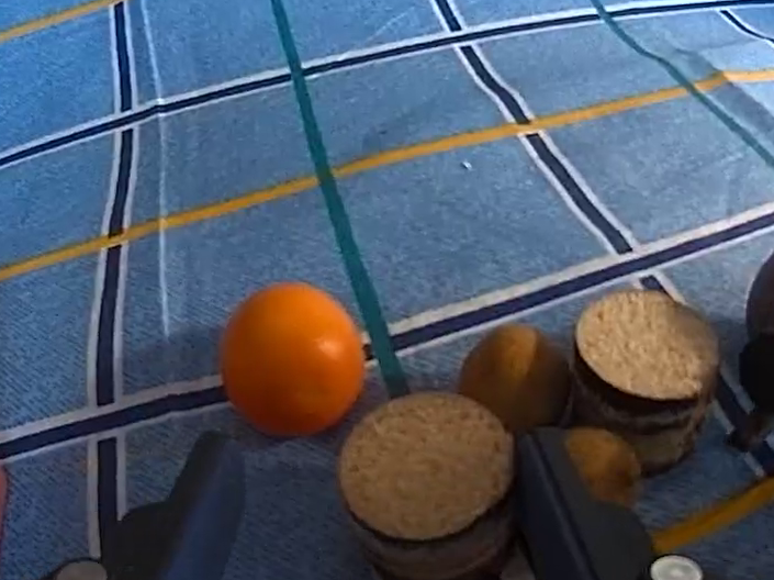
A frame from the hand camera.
**Question:** If the photo is revealed on screen with a downward wipe, which of the sponge-topped disc or the orange at (292, 357) shows up first?
**Answer:** The orange

**Question:** From the camera's view, which way should the sponge-topped disc not be slid if it is meant to get closer to the orange at (292, 357) sideways: left or right?
**Answer:** Right

**Question:** If this picture were rotated 180 degrees, would the sponge-topped disc end up to the left or right of the orange at (292, 357)?
**Answer:** Left

